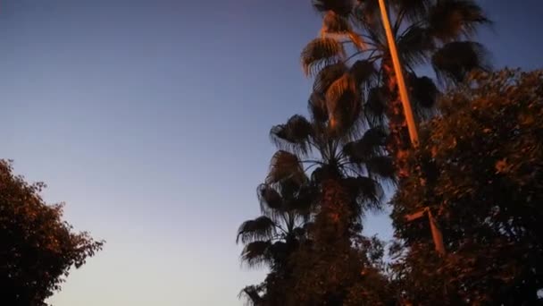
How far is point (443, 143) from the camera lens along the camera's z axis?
19.9 ft

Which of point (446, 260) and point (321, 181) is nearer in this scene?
point (446, 260)

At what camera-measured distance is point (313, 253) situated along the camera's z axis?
13.5 m

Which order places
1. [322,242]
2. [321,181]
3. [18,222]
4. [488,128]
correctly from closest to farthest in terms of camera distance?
[488,128] → [18,222] → [322,242] → [321,181]

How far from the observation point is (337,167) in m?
16.4

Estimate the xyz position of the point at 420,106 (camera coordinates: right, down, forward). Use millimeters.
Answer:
(4119, -1299, 12234)

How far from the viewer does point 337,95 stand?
39.2 ft

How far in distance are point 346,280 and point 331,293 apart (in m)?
0.56

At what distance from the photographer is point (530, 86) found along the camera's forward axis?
577 cm

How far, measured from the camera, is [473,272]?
578cm

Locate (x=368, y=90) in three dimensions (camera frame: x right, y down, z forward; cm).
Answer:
(276, -177, 1256)

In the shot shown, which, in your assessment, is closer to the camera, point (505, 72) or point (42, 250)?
point (505, 72)

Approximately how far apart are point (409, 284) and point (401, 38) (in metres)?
7.26

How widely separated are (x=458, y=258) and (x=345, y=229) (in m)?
7.73

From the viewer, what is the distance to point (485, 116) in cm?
580

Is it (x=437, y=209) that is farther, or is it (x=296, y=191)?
(x=296, y=191)

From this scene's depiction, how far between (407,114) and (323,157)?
28.1 feet

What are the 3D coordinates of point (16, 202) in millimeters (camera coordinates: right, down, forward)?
(-6576, 1278, 11391)

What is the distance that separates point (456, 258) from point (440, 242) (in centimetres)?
88

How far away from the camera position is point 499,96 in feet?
19.3

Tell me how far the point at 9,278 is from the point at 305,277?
780 centimetres

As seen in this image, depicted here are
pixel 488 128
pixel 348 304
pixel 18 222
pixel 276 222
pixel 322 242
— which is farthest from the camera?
pixel 276 222

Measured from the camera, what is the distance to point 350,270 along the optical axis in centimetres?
1155
